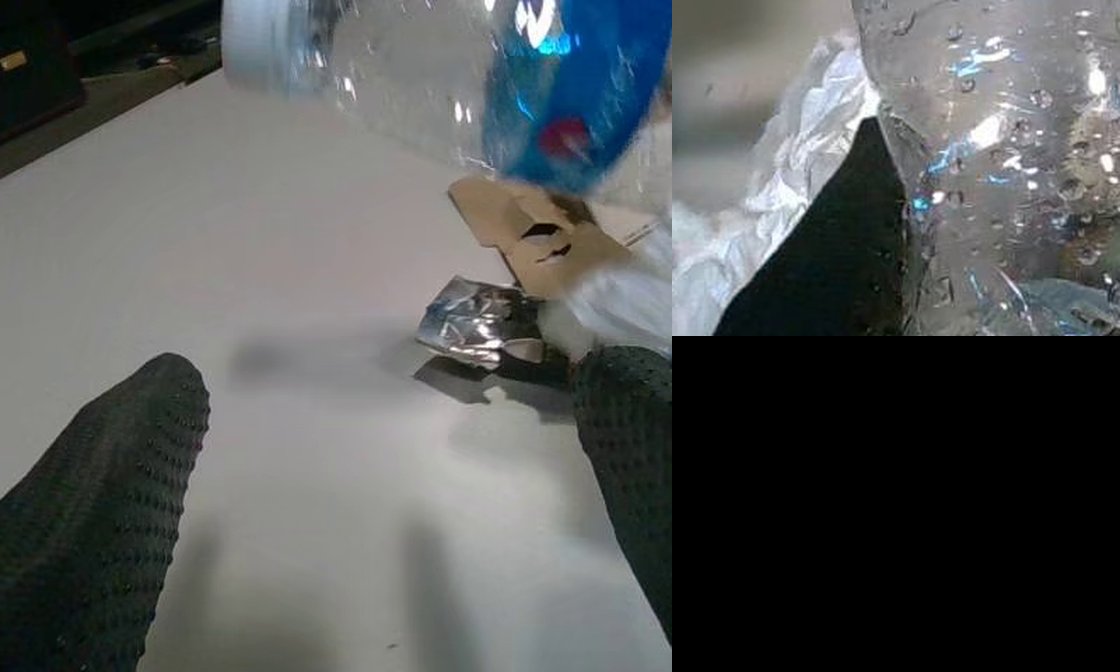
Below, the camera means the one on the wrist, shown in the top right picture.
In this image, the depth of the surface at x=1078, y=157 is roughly 77 millimetres.
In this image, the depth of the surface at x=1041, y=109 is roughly 78 millimetres.
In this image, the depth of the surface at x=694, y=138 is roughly 240 millimetres.
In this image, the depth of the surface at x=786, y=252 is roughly 74 millimetres.
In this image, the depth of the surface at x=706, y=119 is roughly 244 millimetres.
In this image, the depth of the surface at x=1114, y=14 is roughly 81 millimetres.
